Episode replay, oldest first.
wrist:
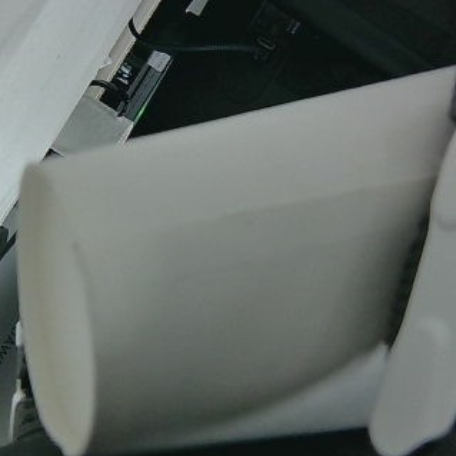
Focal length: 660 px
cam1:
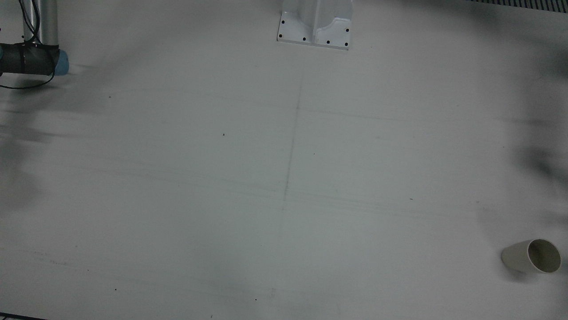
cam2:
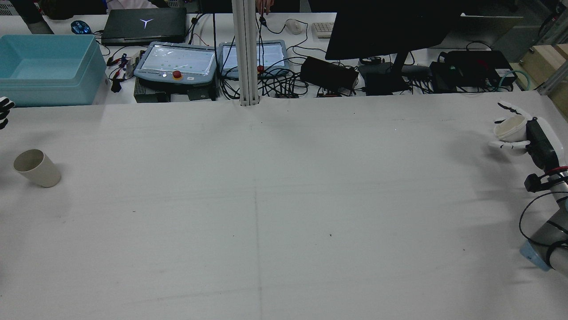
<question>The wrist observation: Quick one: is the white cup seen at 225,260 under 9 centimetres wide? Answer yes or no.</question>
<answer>yes</answer>
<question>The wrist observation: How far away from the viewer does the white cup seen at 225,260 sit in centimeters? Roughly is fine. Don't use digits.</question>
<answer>ten centimetres</answer>
